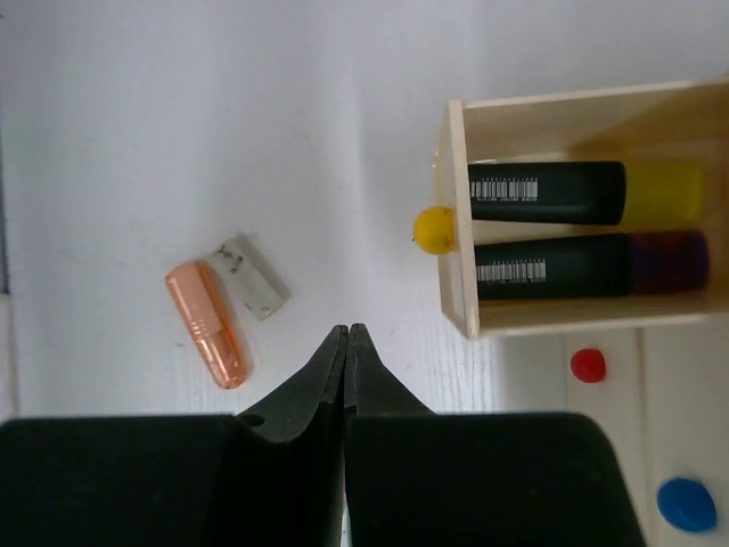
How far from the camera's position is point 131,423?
0.112ft

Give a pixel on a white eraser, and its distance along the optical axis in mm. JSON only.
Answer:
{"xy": [253, 276], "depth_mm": 284}

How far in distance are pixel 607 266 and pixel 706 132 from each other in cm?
6.1

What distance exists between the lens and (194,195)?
0.296 metres

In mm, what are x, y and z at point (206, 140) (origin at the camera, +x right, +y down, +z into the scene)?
(-106, -90, 296)

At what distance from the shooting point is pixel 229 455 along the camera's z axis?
0.034 m

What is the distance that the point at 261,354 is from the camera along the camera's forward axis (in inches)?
11.58

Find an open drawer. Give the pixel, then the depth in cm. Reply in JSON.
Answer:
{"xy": [551, 230], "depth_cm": 19.9}

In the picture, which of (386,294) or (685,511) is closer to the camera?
(685,511)

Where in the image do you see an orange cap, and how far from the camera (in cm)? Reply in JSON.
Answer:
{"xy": [207, 324], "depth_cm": 28.3}

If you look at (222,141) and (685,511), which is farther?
(222,141)

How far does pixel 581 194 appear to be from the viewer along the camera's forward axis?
18.7cm

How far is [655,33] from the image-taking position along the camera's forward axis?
0.284m

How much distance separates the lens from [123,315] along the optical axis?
0.298m

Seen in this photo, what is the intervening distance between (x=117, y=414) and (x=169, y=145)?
182mm

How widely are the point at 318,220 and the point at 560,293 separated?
159 mm

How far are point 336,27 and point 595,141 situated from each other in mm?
189

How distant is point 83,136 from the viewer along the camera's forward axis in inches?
11.78

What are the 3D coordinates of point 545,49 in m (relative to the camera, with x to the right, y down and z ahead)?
(0.115, -0.146, 0.287)

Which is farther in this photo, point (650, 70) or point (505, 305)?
point (650, 70)

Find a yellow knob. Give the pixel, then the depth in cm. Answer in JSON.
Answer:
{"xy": [434, 229], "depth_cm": 16.9}
